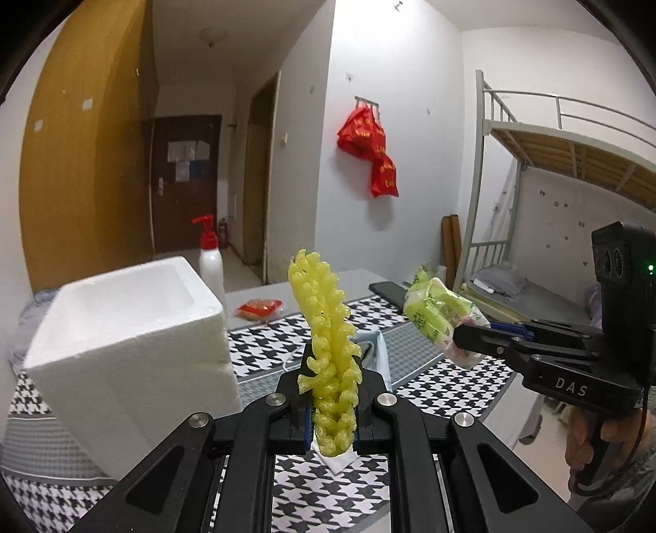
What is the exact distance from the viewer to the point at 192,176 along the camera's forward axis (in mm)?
3030

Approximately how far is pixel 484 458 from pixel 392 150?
6.083 feet

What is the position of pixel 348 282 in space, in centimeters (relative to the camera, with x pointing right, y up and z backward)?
(4.8, 0.8, -66.2)

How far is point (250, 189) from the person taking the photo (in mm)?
2580

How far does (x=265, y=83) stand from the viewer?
1830mm

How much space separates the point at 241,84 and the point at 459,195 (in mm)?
3247

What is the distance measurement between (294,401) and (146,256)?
319.9cm

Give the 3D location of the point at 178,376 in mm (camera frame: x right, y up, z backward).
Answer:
(-113, -68, -156)

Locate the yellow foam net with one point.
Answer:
(328, 353)

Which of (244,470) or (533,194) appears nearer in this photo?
(244,470)

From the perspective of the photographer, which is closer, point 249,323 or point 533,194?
point 249,323

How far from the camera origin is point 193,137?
2.793 m

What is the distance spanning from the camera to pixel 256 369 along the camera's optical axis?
340 millimetres

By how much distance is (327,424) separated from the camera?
2.73 inches

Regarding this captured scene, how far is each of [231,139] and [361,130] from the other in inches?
106.77

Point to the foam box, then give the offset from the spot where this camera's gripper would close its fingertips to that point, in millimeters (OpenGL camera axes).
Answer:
[123, 340], offset (-133, -1, 10)

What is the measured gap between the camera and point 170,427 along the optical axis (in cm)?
15.8

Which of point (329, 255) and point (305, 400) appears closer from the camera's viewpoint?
point (305, 400)

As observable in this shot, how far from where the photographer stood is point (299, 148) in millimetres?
1497
